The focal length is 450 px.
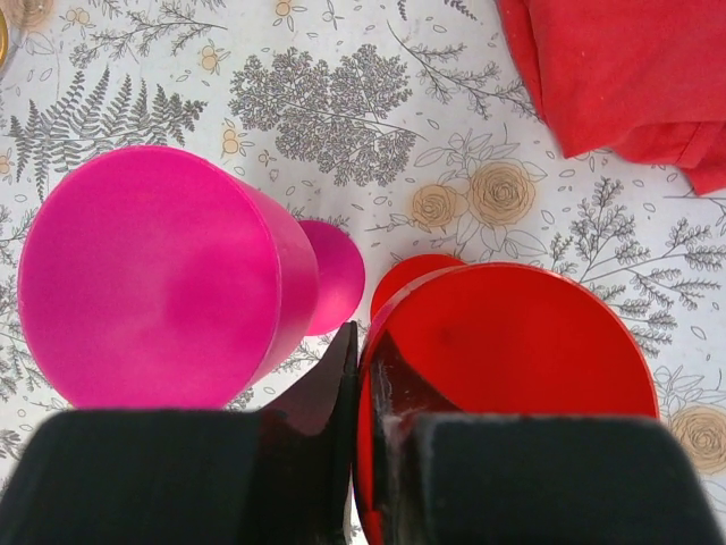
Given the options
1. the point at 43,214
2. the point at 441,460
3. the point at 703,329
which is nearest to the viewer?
the point at 441,460

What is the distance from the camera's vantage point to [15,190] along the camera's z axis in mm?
326

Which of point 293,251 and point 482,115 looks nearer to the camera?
point 293,251

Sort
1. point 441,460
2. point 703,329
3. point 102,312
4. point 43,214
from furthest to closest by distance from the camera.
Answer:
point 703,329 → point 102,312 → point 43,214 → point 441,460

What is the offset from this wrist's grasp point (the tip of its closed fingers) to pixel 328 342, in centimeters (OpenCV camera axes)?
(-2.4, 2.3, 13.9)

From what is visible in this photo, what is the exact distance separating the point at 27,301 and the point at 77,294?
16mm

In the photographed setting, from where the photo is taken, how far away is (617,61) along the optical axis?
22.3 centimetres

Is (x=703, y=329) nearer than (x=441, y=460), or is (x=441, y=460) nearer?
(x=441, y=460)

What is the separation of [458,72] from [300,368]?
8.38 inches

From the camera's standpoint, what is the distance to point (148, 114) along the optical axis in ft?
1.010

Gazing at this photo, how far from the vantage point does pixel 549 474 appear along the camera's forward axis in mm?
31

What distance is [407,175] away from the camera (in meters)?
0.279

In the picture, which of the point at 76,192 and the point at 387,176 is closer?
the point at 76,192

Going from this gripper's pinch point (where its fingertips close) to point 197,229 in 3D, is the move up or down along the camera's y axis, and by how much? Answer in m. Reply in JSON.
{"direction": "up", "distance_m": 0.039}

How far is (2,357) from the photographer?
0.330 metres

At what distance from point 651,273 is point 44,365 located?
292 millimetres

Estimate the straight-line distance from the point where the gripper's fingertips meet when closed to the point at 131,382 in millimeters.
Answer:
81

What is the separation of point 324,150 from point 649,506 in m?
0.280

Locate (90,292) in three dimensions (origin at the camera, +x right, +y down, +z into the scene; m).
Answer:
(-0.097, 0.005, 0.153)

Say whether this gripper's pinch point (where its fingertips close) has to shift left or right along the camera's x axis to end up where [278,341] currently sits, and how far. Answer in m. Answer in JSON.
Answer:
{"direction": "left", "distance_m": 0.024}

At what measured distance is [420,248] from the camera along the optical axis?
10.95 inches

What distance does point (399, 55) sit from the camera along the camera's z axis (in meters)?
0.279

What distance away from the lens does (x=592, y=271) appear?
261 millimetres

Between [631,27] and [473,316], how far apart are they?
0.174 metres

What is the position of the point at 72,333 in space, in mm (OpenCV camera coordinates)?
(-97, 18, 144)

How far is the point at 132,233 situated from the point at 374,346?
0.345 feet

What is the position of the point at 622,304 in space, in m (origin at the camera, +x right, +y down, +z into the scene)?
(0.150, 0.016, 0.259)
